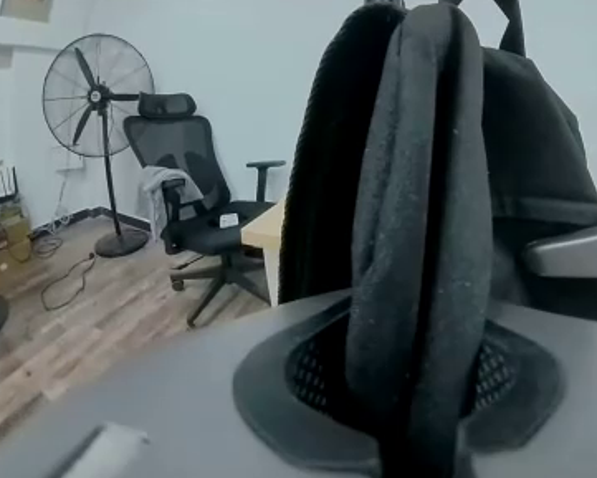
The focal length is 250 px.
Need the camera-distance difference: point column 172, row 222 minus point column 397, row 363. (in feet) Use a full sentence.
Answer: The difference in camera distance, point column 172, row 222 minus point column 397, row 363, is 3.9 ft.
How much distance separates the camera from point column 447, row 278 (feet)? Use a full sentence.
Answer: From where the picture was taken, point column 447, row 278 is about 0.2 ft away.
Does the camera see point column 177, row 306 at a greater distance than point column 242, row 199? Write 1 for yes and 0 for no.
Answer: 0
Camera distance of point column 202, row 295 (feet)? Use a full sentence.
Answer: The camera is separated from point column 202, row 295 by 4.5 ft.
What's the camera's distance to point column 253, row 166 (feet)? Use a full sentence.
Answer: The picture puts point column 253, row 166 at a depth of 4.4 ft.
I need the actual distance from point column 447, row 278 to point column 202, row 295, not the on-screen one. (in feet) Use a full sentence.
Answer: Point column 447, row 278 and point column 202, row 295 are 4.7 ft apart.
How far apart, point to point, are point column 242, row 199 and point column 177, row 306 (feet)? Use a full sentence.
Answer: The Euclidean distance from point column 242, row 199 to point column 177, row 306 measures 2.2 ft.
